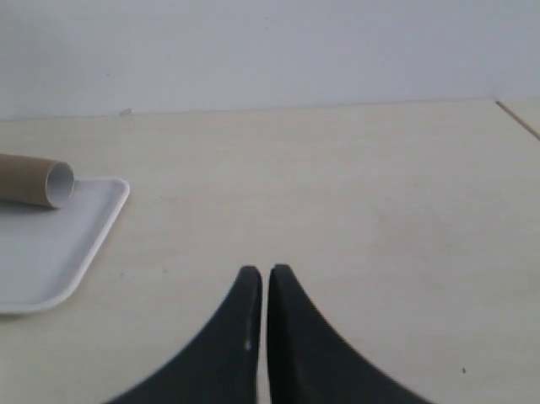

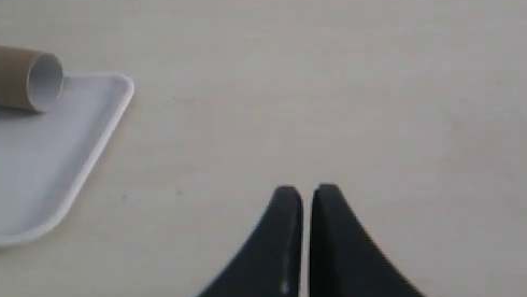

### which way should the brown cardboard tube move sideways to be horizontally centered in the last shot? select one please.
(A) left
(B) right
B

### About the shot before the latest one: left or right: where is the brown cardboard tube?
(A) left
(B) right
A

